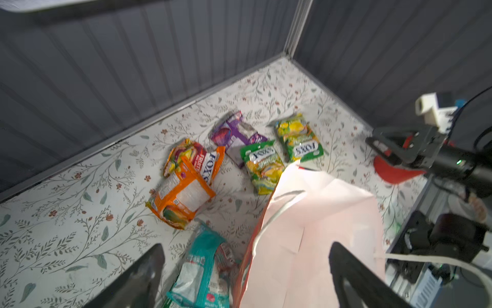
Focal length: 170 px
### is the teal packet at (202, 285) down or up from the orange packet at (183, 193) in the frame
down

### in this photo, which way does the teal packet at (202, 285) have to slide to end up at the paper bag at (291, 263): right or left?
right

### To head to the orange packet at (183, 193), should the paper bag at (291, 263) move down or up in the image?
up

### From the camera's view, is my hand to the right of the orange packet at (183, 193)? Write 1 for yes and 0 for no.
1

